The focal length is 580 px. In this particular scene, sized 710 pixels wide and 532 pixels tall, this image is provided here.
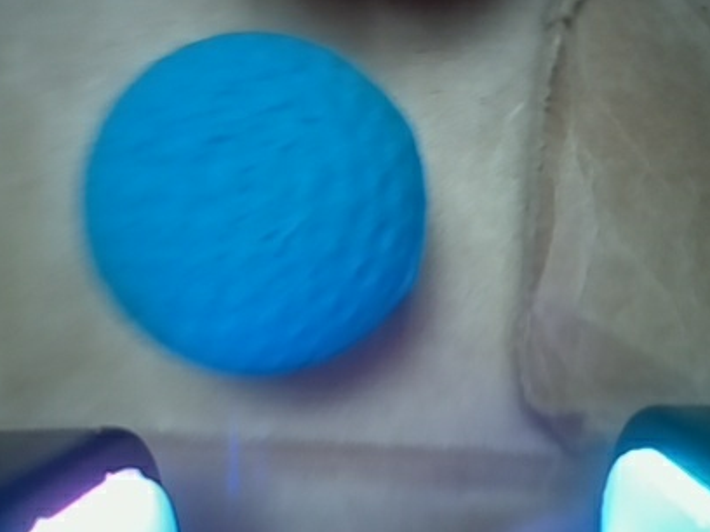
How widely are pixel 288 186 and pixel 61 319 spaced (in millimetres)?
51

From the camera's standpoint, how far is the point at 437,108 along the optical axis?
88mm

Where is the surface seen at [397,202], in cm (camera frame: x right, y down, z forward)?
(0.5, -0.7, 6.3)

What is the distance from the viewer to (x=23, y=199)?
0.091 metres

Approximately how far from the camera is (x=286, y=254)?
0.200 feet

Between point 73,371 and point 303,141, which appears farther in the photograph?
point 73,371

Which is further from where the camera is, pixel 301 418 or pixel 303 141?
pixel 301 418

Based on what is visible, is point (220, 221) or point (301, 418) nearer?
point (220, 221)

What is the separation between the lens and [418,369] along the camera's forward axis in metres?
0.085

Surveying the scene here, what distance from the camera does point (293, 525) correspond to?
8.4cm

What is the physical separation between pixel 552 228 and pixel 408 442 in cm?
3.8

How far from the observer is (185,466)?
86 millimetres

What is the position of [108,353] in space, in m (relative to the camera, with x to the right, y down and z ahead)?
(-0.038, 0.014, 0.089)

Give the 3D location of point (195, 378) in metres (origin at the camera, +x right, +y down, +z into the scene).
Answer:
(-0.024, 0.017, 0.087)

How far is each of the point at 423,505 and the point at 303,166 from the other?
0.173 ft

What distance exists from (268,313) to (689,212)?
0.203 ft

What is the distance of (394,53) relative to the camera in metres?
0.089

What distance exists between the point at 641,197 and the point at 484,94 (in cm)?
2.8

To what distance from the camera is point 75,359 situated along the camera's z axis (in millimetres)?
89

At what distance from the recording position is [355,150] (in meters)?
0.062

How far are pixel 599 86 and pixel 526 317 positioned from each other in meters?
0.036
